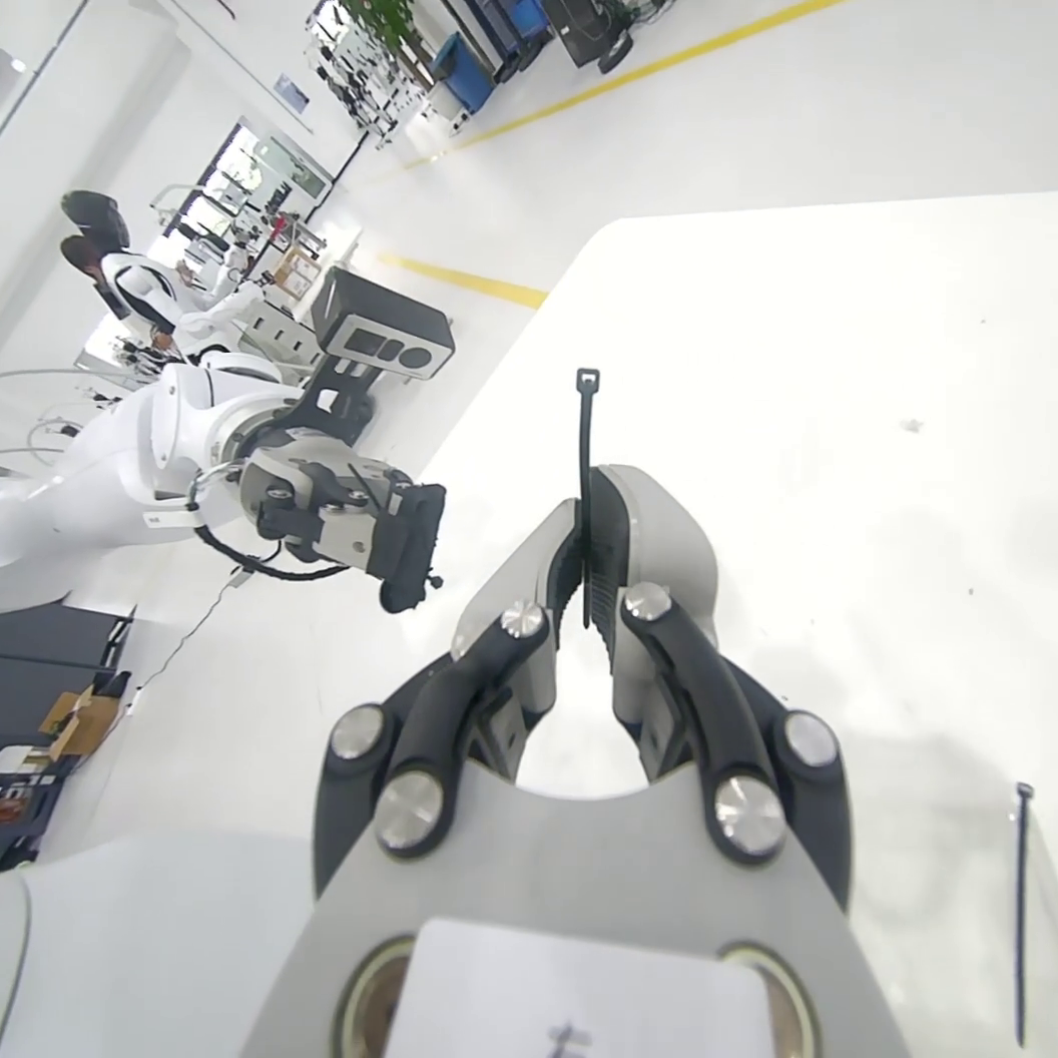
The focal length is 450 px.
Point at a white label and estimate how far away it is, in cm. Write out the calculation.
Pixel: (485, 990)
Endpoints: (404, 988), (764, 988)
Apparent size = 764 - 404 = 360 px
True size ≈ 3.5 cm
Depth = focal length · true size / apparent size = 450 · 3.5 / 360 = 4.4 cm
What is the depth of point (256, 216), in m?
5.07
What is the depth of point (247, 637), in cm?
254.4
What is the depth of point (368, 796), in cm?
6.2
